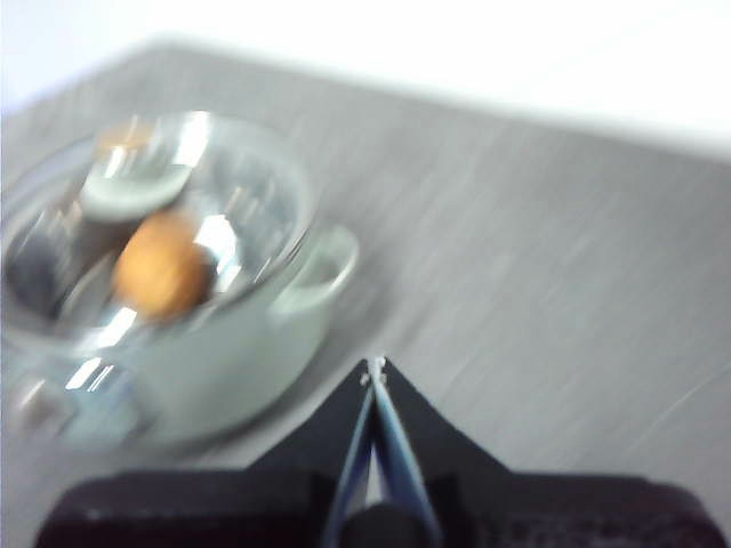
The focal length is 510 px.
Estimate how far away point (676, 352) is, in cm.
43.5
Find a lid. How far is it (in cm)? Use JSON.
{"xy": [222, 170], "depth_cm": 44.0}
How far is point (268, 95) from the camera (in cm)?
79.2
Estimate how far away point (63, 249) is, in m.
0.42
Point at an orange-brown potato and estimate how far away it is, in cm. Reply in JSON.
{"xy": [161, 274], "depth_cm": 38.3}
